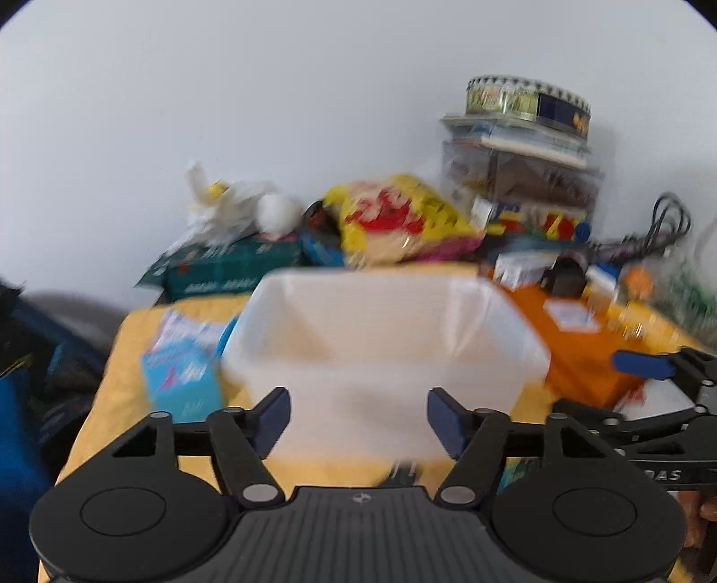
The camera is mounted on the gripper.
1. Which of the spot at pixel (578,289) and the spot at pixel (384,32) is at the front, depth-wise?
The spot at pixel (578,289).
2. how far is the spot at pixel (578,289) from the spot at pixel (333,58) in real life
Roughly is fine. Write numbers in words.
Twenty-six inches.
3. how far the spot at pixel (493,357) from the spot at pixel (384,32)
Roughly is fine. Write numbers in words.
Twenty-seven inches.
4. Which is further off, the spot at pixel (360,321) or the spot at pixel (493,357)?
The spot at pixel (360,321).
